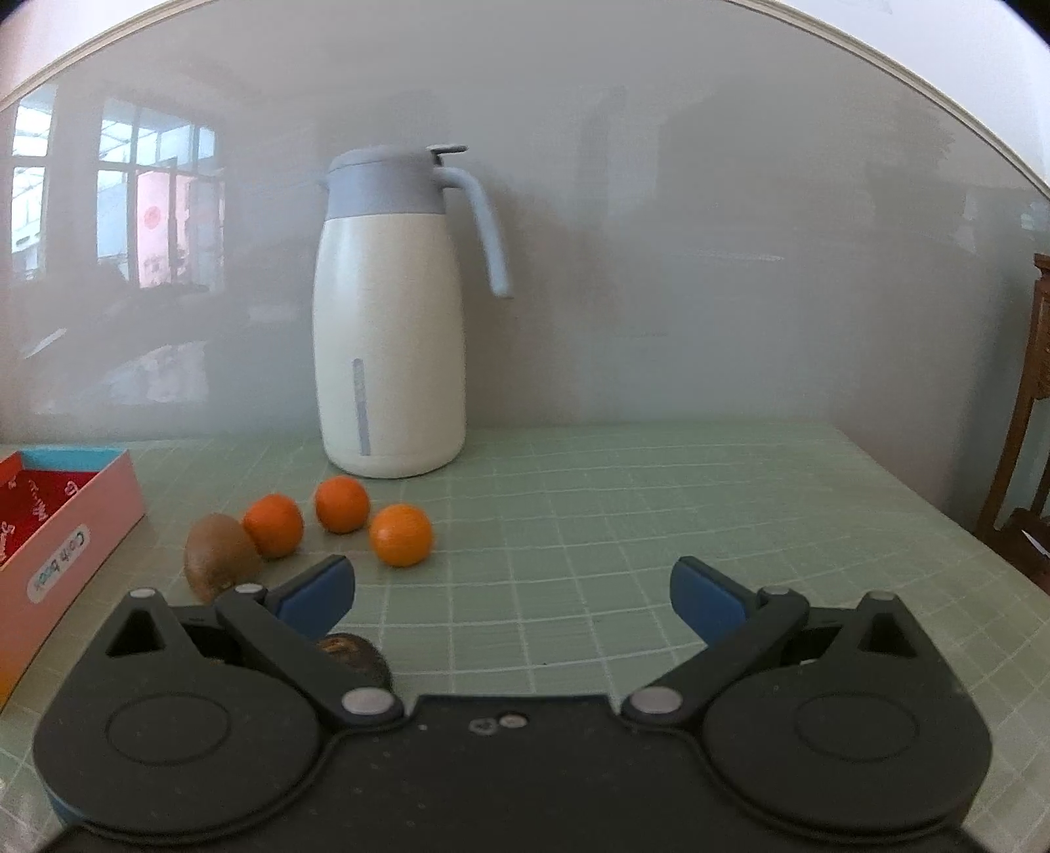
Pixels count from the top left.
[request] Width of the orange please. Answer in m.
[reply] Around 0.04 m, I'd say.
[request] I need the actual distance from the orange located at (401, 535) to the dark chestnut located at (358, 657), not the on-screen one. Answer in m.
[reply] Close to 0.10 m.
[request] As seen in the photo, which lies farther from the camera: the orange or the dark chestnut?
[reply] The orange, by depth.
